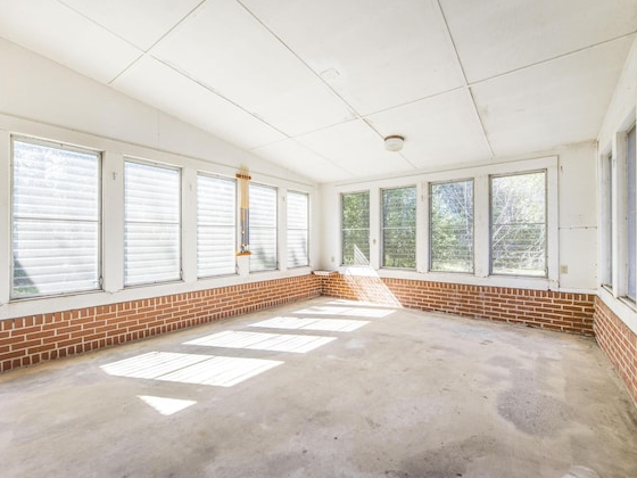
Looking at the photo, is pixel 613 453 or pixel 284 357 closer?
pixel 613 453

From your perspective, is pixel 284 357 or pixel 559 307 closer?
pixel 284 357

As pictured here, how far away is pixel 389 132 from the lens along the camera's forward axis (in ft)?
14.3

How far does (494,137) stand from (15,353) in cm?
623

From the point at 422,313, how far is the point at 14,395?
5192 millimetres

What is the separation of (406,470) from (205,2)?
367 cm

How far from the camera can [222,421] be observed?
2218 millimetres

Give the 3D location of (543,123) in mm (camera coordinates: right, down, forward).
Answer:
(2853, -1465, 3756)

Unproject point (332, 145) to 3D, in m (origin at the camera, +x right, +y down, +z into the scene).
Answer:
(0.24, -1.56, 4.97)

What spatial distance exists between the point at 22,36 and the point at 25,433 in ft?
11.8

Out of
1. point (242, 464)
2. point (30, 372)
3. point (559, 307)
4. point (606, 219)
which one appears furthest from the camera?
point (559, 307)

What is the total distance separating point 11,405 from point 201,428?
1660 millimetres

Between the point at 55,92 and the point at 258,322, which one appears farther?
the point at 258,322

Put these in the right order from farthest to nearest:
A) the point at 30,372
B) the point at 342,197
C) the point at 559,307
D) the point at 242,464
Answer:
the point at 342,197 > the point at 559,307 > the point at 30,372 > the point at 242,464

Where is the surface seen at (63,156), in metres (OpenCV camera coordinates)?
(-2.94, -0.95, 3.53)

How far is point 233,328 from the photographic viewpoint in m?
4.52

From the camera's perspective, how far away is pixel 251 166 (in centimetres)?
552

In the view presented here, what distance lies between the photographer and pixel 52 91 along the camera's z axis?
133 inches

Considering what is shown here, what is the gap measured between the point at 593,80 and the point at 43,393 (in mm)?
5855

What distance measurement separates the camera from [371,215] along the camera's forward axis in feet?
20.5

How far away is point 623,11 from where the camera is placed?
2173 mm

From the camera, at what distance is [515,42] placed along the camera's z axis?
2.54 meters

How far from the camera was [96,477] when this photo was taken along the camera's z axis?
1.71 meters
